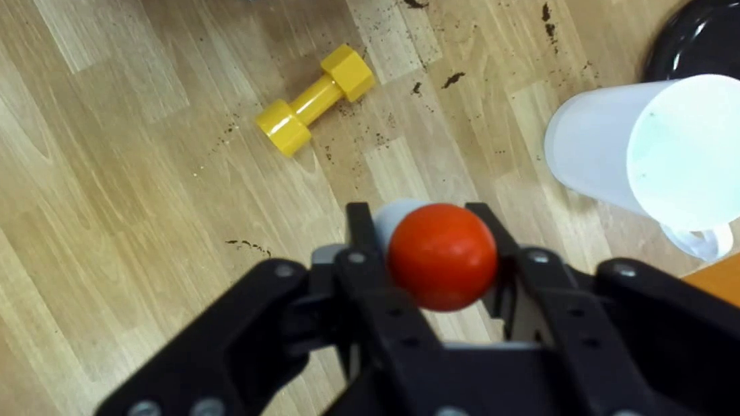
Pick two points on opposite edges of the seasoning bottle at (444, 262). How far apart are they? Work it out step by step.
Real size ≈ 3.2 cm
Opposite edges: (422, 201), (461, 308)
Apparent size = sqrt((461 - 422)^2 + (308 - 201)^2) = 114 px
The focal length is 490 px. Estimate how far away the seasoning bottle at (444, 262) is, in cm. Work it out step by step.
Distance = focal length * real size / apparent size = 490 * 3.2 / 114 = 13.8 cm
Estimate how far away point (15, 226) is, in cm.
29.5
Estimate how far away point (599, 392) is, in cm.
7.4
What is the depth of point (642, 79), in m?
0.31
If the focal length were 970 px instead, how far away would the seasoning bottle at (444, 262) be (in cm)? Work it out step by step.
Distance = focal length * real size / apparent size = 970 * 3.2 / 114 = 27.2 cm
